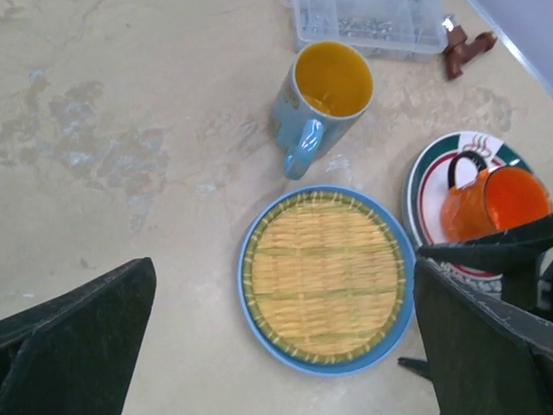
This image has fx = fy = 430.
Is the yellow woven plate at column 323, row 264 within a 0.7m straight-line reach from the fingertips of the gripper?
A: No B: Yes
B
Which direction on screen, down or up, brings the yellow woven plate at column 323, row 264 to the plain blue plate at column 320, row 370?
A: up B: down
B
Could you work out how the cup at column 328, row 84 must move to reach the plain blue plate at column 320, row 370, in terms of the camera's left/right, up/down and forward/back?
A: left: 0.010m; down: 0.289m; back: 0.033m B: left: 0.010m; up: 0.289m; back: 0.033m
A
